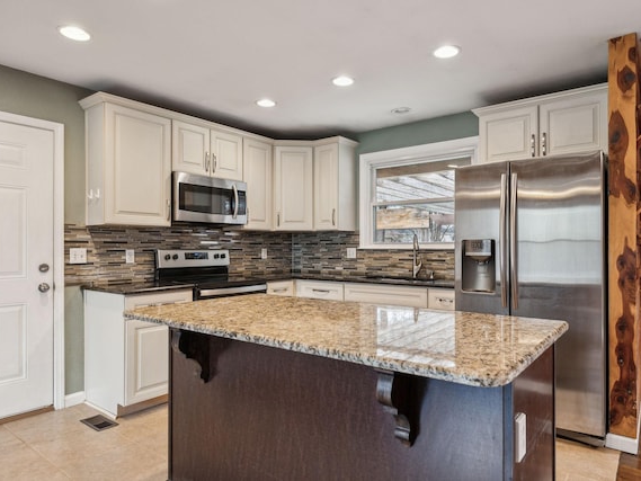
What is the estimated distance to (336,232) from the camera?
15.5 feet

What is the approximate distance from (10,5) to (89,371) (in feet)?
7.80

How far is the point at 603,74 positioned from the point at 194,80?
283 centimetres

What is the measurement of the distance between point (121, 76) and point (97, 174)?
2.31ft

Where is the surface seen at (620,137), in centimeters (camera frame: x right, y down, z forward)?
(169, -58, 246)

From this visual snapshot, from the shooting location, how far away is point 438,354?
46.0 inches

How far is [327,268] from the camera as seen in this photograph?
4.83 meters

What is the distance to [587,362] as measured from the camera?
2548 mm

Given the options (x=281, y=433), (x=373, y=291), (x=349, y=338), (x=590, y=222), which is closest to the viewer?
(x=349, y=338)

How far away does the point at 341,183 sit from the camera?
441 centimetres

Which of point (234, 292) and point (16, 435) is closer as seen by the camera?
point (16, 435)

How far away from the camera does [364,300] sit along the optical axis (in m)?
3.89

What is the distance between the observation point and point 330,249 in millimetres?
4804

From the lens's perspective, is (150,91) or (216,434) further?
(150,91)

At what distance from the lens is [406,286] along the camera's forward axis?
3594 mm

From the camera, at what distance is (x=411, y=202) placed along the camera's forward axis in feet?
14.0

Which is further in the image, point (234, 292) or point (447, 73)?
point (234, 292)

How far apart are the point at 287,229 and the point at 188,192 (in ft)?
3.77

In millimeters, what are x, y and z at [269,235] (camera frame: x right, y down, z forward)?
(-545, -48, 4867)

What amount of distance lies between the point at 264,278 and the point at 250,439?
241 centimetres

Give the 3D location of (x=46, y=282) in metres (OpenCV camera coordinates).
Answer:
(-1.91, 0.29, 3.20)

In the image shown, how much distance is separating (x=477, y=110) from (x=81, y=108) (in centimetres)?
296

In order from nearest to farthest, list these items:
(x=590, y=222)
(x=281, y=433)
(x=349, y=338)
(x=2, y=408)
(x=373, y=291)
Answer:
1. (x=349, y=338)
2. (x=281, y=433)
3. (x=590, y=222)
4. (x=2, y=408)
5. (x=373, y=291)
